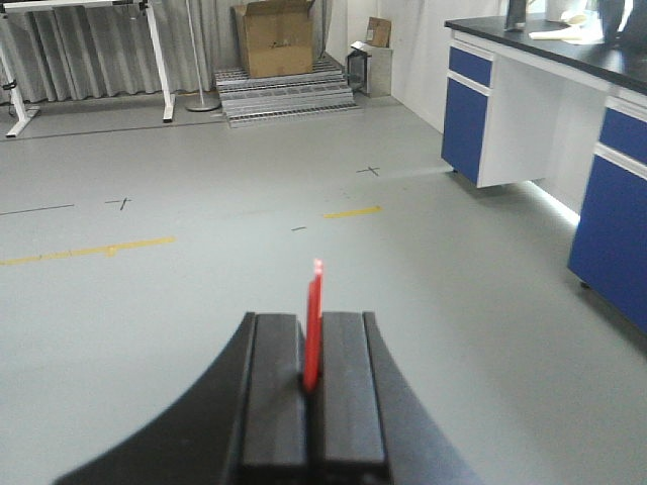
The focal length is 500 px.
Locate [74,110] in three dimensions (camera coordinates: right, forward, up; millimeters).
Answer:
(-1784, 3787, 818)

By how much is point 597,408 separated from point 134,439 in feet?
4.97

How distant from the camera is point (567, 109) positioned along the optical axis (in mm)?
2094

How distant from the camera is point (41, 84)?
3868mm

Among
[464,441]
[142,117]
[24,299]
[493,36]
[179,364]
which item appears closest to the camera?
[464,441]

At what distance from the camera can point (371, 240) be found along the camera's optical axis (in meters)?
2.05

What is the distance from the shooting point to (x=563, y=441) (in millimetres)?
1220

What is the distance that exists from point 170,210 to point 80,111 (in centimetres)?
194.5

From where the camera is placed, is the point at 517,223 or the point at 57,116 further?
the point at 57,116

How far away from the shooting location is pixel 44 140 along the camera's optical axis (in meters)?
3.25

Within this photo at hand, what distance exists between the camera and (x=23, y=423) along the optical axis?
1325 millimetres

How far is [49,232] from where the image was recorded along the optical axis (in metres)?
2.21

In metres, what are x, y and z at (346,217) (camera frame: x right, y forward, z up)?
(0.156, 2.234, 0.006)

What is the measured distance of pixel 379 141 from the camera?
9.990 ft

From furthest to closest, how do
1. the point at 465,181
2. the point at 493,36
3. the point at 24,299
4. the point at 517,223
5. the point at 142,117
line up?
1. the point at 142,117
2. the point at 465,181
3. the point at 517,223
4. the point at 493,36
5. the point at 24,299

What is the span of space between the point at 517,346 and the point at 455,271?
0.40 meters

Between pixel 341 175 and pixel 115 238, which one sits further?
pixel 341 175

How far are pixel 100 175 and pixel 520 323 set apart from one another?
2214mm

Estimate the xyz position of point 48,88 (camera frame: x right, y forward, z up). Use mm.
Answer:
(-2021, 3865, 1004)

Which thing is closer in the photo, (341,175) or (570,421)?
(570,421)

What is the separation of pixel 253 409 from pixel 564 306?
179.8 centimetres

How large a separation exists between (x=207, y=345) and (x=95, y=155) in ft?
6.24

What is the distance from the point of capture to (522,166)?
2.24m
